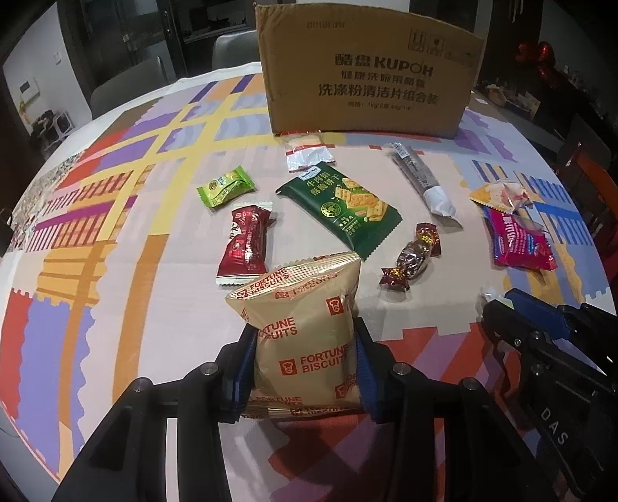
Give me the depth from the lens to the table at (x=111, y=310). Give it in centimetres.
14.3 centimetres

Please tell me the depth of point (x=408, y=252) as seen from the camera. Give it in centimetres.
14.2 centimetres

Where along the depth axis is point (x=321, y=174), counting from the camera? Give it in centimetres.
19.1 centimetres

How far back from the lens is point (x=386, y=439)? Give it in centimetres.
9.9 centimetres

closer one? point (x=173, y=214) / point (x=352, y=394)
Point (x=352, y=394)

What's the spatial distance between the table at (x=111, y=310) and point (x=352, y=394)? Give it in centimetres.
18.8 centimetres

